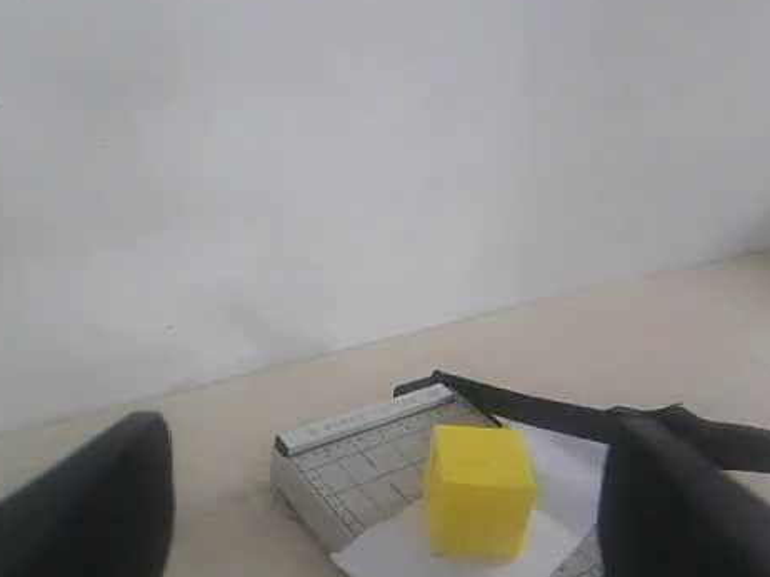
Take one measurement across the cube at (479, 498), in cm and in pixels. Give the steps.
True size ≈ 8.6 cm
Edge pixels: (473, 558), (487, 428)
Size in pixels = √((487 − 473)² + (558 − 428)²) = 131 px
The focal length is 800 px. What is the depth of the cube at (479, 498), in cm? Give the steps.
Distance = focal length × true size ÷ size in pixels = 800 × 8.6 ÷ 131 = 52.5 cm
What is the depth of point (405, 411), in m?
0.666
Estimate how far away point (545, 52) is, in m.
0.778
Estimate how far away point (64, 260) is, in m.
0.602
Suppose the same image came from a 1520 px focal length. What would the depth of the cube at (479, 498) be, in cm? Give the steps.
Distance = focal length × true size ÷ size in pixels = 1520 × 8.6 ÷ 131 = 99.8 cm
